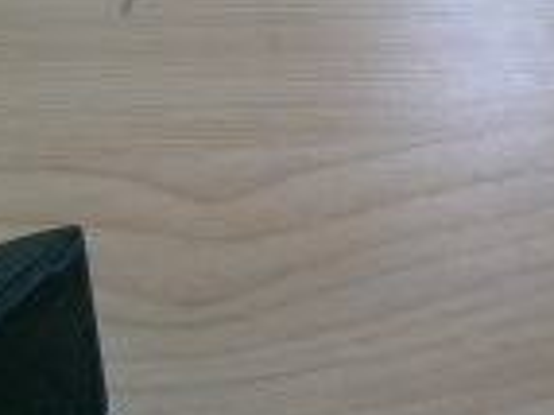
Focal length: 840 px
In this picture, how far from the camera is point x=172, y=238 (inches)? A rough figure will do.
about 6 inches

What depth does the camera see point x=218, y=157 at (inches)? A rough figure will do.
about 7 inches

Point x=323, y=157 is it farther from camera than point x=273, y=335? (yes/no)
yes

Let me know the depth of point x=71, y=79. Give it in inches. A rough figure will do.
about 8 inches

